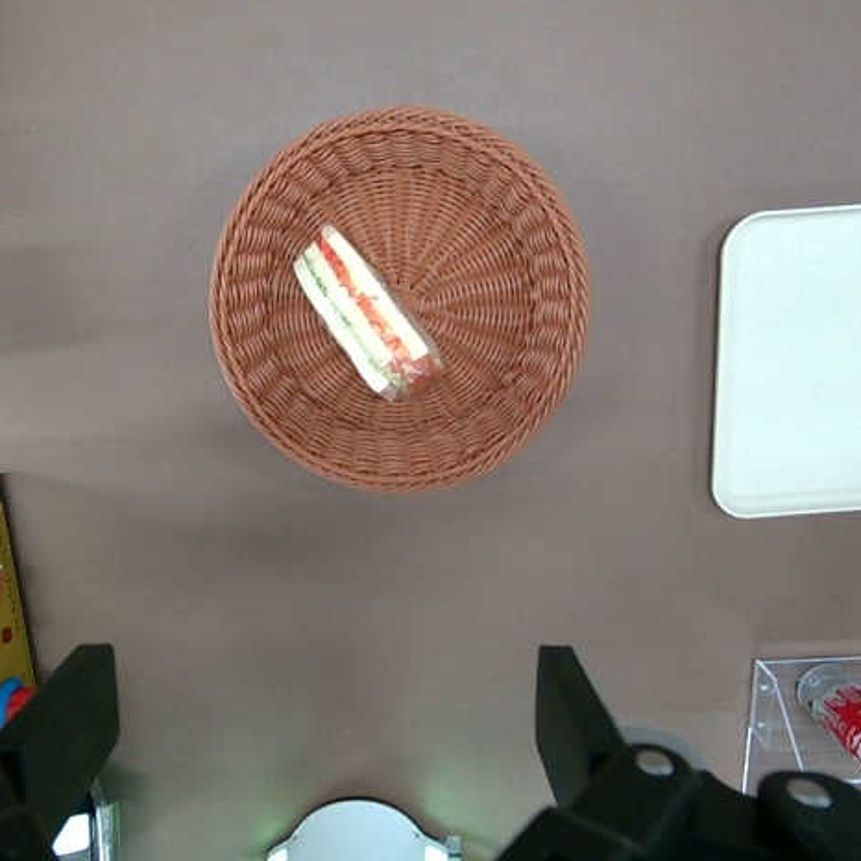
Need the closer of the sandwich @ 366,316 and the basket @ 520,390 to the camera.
The sandwich.
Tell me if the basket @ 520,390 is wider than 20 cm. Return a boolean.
True
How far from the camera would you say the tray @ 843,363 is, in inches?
24.0 in.
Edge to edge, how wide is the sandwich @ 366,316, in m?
0.050 m.
